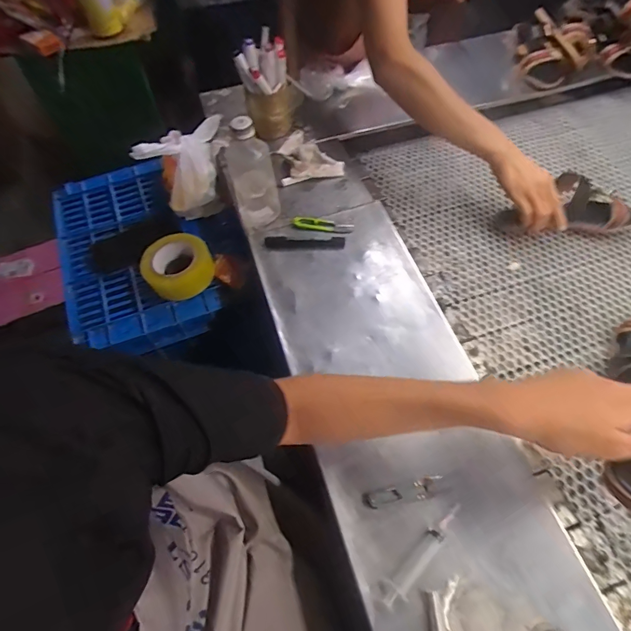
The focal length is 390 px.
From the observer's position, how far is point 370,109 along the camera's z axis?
880mm

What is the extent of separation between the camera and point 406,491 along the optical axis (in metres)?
0.469

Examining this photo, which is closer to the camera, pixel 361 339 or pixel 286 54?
pixel 361 339

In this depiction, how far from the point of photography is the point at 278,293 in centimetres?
59.8

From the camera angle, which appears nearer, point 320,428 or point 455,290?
point 320,428

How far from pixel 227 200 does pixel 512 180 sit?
1.778ft

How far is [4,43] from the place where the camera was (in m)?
1.083

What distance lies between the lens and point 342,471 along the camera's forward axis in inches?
18.67

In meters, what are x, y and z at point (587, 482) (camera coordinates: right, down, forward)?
(0.346, 0.212, 0.492)

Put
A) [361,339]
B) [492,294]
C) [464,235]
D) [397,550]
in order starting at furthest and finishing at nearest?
1. [464,235]
2. [492,294]
3. [361,339]
4. [397,550]

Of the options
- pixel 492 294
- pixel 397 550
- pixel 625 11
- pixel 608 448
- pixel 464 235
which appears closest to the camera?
pixel 608 448

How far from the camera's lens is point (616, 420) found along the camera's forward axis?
0.329m

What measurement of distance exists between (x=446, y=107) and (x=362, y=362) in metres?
0.446

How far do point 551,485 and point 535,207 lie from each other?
0.423 meters

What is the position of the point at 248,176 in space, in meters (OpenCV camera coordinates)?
(-0.106, -0.220, 0.610)

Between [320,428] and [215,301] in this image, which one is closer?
[320,428]

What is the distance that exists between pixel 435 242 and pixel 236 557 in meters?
0.571

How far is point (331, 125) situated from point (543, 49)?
499mm

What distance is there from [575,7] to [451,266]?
0.695 meters

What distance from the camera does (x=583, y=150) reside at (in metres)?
0.806

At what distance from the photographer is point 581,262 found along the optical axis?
2.186ft

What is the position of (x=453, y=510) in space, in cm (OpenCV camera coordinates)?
(16.2, 22.9, 45.4)

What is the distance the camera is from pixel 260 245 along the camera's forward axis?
0.645 m
